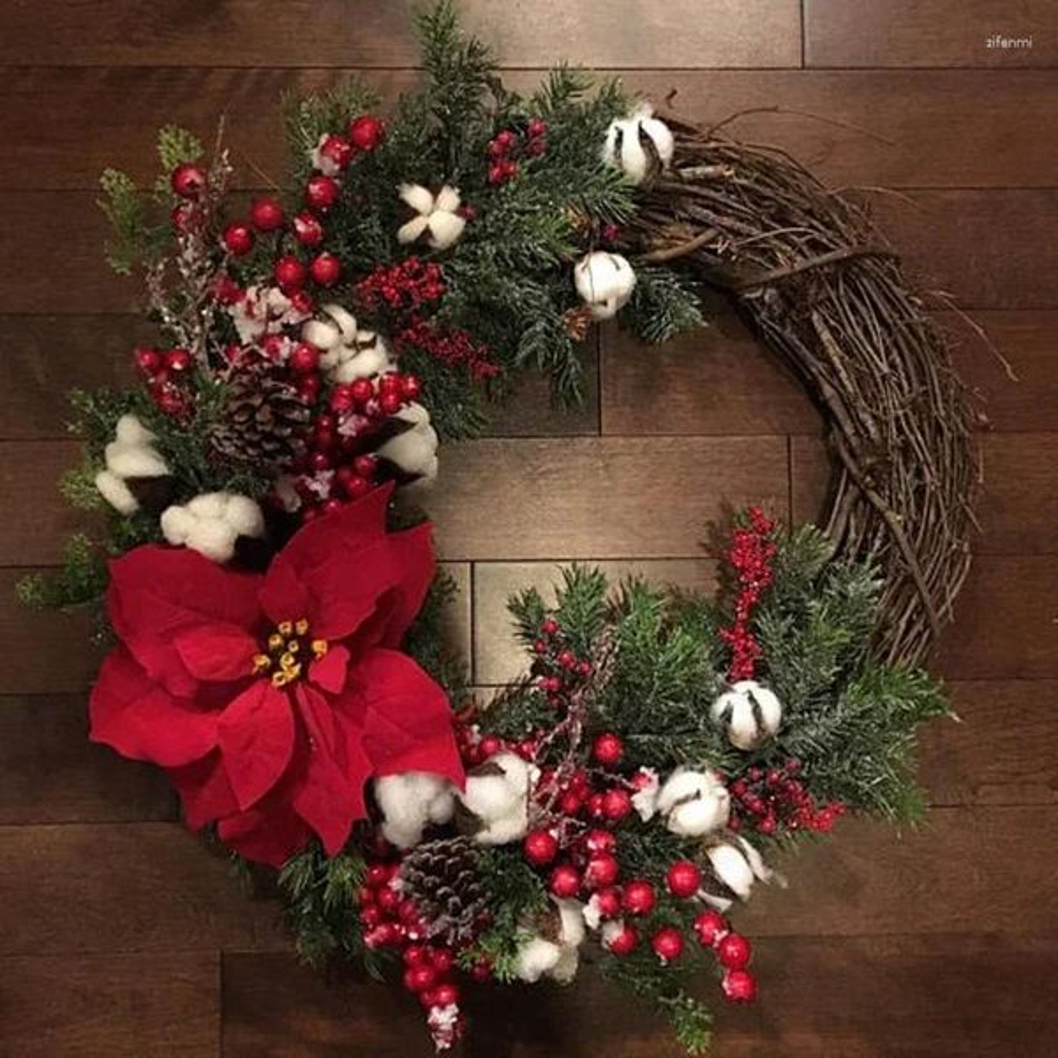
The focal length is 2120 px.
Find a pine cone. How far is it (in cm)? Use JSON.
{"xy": [445, 887], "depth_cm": 138.4}
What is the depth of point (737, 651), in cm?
149.4
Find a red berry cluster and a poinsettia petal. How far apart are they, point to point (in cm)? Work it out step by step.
Red berry cluster: at (408, 942), depth ≈ 142.2 cm
Poinsettia petal: at (332, 787), depth ≈ 139.0 cm
Offset across the image ≈ 11.8 cm
Depth offset = 142.2 − 139.0 = 3.2 cm
Distance = √(offset across the image² + depth offset²) = √(11.8² + 3.2²) = 12.2 cm
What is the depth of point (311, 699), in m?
1.398
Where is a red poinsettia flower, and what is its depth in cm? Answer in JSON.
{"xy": [277, 679], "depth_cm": 139.2}
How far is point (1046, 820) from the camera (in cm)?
163.7
